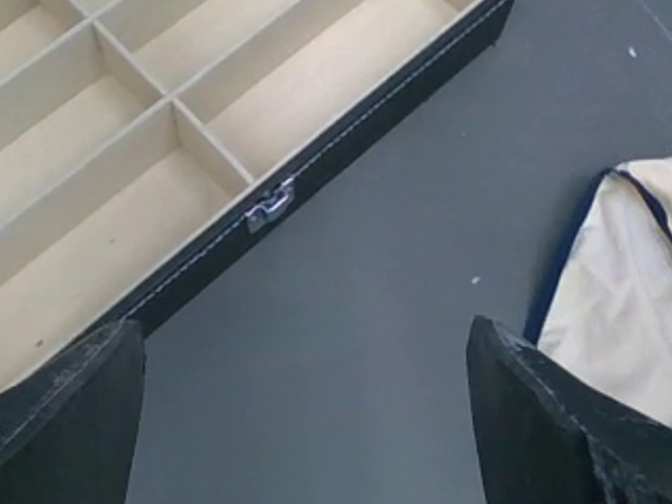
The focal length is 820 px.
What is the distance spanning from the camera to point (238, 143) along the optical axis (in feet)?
1.334

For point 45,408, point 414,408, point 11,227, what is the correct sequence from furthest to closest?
point 414,408 → point 11,227 → point 45,408

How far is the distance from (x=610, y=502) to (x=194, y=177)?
0.336m

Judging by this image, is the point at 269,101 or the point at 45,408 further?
the point at 269,101

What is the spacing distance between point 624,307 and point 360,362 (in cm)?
12.9

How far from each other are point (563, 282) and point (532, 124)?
0.284 ft

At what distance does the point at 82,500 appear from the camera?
4.39 inches

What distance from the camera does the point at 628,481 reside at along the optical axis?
0.079m

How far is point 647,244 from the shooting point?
40.5 cm

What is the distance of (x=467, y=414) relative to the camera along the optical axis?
0.373 meters

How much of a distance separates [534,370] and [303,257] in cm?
28.1

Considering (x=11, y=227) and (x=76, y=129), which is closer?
(x=11, y=227)

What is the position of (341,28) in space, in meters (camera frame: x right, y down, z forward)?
(0.003, -0.119, 0.433)

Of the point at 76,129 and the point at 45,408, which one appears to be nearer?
the point at 45,408

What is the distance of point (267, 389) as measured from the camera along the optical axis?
37.2 centimetres

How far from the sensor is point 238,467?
359mm

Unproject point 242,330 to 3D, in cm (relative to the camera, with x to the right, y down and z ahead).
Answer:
(-4.4, 3.6, 38.0)

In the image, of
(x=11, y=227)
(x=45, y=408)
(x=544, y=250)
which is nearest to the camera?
(x=45, y=408)

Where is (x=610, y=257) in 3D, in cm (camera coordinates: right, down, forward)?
(13.2, 0.2, 40.2)

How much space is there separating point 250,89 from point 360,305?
0.410 ft

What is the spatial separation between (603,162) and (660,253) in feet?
0.174

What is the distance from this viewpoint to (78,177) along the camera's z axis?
35.6 centimetres

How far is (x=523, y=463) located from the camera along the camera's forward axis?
112 mm
